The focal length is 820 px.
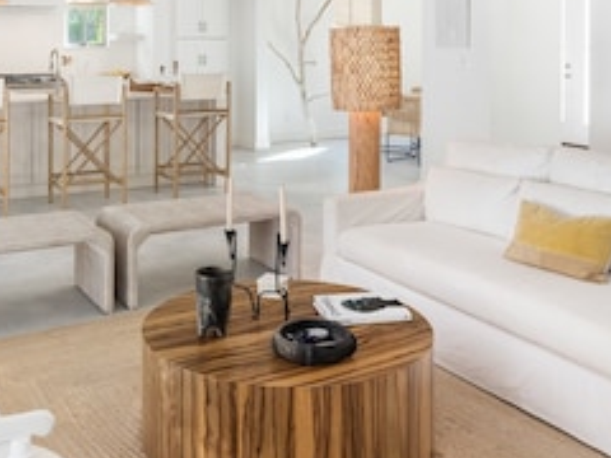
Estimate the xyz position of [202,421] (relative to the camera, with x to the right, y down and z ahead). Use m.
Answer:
(-0.31, 0.56, 2.49)

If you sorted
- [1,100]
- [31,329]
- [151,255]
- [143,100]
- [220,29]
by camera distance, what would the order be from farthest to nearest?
[220,29], [143,100], [1,100], [151,255], [31,329]

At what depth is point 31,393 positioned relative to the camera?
10.8ft

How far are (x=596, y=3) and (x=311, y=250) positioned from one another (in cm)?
246

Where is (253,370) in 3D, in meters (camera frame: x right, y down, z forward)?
(-0.16, 0.41, 2.51)

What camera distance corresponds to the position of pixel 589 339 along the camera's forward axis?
9.35 feet

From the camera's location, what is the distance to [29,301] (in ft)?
14.4

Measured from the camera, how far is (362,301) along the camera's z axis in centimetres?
306

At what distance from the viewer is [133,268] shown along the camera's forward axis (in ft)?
13.9

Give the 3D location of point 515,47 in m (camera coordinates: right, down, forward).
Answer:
(1.67, -1.46, 6.58)

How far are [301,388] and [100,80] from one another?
5.00 m

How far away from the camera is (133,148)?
7.56 meters

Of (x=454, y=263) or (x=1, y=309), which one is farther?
(x=1, y=309)

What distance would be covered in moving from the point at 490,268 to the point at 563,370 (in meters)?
0.55

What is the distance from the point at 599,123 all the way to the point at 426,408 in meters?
3.44

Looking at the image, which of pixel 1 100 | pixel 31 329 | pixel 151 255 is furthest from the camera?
pixel 1 100

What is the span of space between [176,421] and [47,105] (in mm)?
5023

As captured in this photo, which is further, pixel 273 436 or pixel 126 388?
pixel 126 388

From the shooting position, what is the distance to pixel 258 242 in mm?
5021

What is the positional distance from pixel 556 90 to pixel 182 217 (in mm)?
4066

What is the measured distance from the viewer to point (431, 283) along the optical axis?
3.57 metres

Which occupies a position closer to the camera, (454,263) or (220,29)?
(454,263)

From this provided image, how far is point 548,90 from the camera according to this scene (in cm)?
706
